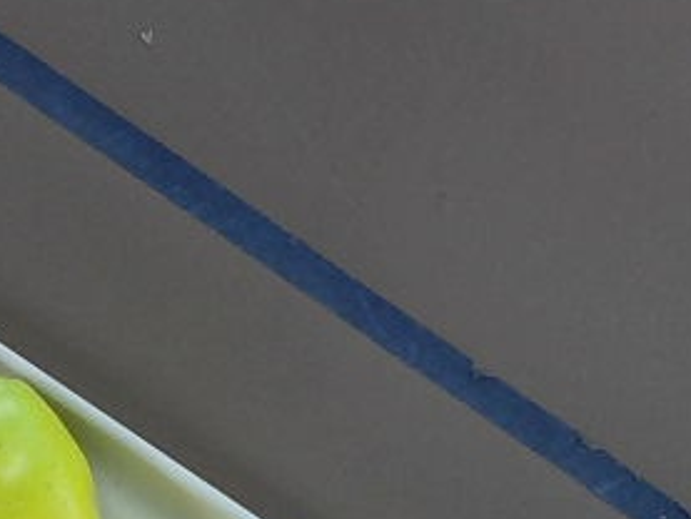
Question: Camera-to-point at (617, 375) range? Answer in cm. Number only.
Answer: 27.7

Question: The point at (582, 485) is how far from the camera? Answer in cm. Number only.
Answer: 27.1

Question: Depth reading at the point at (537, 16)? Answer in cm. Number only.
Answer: 29.2

